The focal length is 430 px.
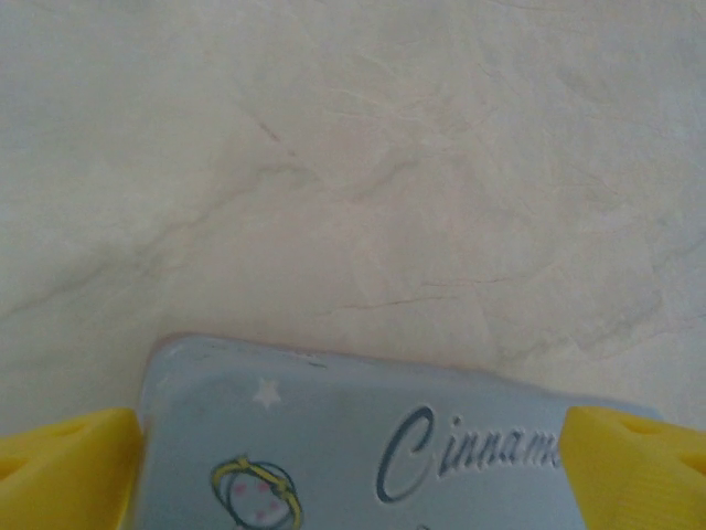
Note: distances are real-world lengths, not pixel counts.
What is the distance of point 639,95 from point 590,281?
5.25 inches

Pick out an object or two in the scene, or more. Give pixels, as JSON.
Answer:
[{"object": "lid", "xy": [353, 443]}]

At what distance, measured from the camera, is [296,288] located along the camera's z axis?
0.170m

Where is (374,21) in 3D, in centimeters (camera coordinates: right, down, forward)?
(1.2, -10.7, 18.9)

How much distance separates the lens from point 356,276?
0.598ft

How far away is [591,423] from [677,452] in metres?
0.014

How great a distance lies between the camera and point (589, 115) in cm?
25.8

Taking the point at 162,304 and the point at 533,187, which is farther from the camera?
the point at 533,187

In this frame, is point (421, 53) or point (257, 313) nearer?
point (257, 313)

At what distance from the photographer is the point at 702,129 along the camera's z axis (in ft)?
1.049

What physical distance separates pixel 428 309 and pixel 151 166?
5.06 inches

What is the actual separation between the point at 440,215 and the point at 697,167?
0.247 metres

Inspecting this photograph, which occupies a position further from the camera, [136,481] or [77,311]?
[77,311]

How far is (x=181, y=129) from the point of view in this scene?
0.151m

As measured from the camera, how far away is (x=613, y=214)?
0.876 ft

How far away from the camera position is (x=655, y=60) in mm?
293

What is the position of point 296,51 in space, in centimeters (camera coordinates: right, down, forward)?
(-2.0, -8.6, 17.2)

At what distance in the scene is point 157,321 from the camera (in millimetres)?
147
